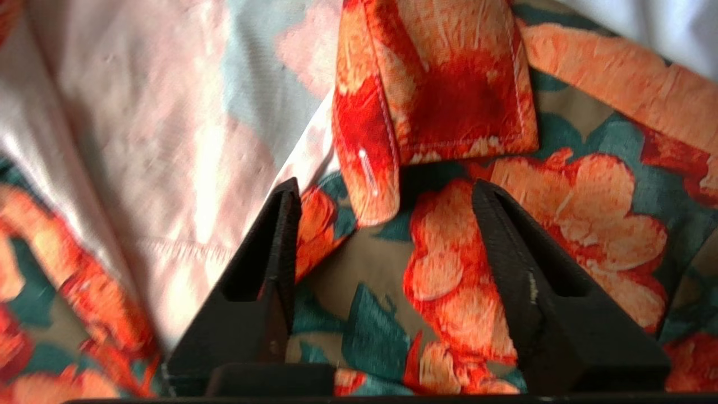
point (443, 334) depth ... 165 mm.
point (562, 36) distance to camera ... 130 mm.
point (252, 182) z-depth ... 160 mm.
distance camera to point (685, 166) ... 131 mm.
depth of point (544, 170) ... 144 mm.
camera-to-point (415, 237) distance ... 157 mm.
